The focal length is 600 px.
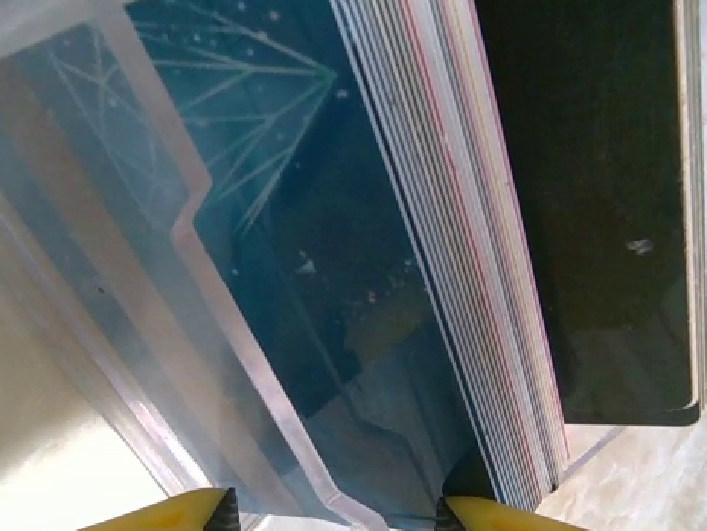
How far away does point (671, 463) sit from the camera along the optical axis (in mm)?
295

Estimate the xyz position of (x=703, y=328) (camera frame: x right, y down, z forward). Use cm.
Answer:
(5.0, 0.9, 8.6)

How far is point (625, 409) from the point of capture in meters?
0.092

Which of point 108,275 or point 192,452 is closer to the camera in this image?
point 108,275

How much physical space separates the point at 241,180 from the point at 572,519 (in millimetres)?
223

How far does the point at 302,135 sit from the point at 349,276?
0.057ft

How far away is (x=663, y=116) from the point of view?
2.77 inches

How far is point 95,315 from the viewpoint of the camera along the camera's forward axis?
3.80 inches

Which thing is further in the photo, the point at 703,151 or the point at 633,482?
the point at 633,482

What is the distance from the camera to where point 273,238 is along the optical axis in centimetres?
7.2

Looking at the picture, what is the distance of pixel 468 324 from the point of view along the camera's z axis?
0.242 feet

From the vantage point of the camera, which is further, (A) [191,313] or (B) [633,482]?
(B) [633,482]

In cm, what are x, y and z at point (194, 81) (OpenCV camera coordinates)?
(-1.7, -1.9, 6.4)

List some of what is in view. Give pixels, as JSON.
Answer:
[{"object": "clear card holder", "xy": [162, 434]}]

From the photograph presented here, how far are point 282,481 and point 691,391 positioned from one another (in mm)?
66

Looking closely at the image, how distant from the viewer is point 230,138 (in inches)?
2.61

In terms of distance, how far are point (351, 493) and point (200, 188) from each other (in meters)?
0.055

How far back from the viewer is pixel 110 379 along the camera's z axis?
10.2cm
